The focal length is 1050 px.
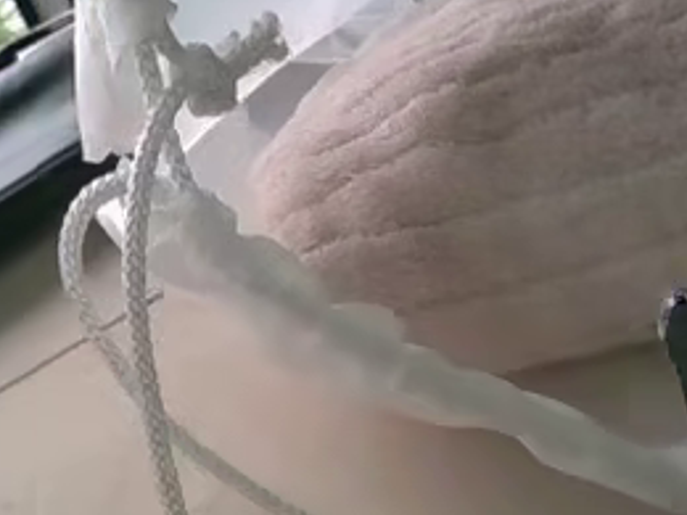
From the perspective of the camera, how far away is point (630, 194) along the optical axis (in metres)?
0.17

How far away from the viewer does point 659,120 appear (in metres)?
0.18

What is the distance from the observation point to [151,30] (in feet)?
0.41

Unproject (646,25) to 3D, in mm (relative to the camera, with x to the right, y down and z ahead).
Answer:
(52, -40, 189)

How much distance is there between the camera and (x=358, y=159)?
0.19m

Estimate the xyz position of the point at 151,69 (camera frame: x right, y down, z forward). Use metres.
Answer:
(-0.023, -0.023, 0.125)

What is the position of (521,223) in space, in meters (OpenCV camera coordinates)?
(0.029, -0.006, 0.178)

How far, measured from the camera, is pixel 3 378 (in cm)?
28.7

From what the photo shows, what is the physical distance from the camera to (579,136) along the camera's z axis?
0.591ft

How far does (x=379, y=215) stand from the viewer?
0.18 m

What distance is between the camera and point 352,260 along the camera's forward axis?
0.596ft

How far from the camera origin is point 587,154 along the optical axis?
17.8 centimetres
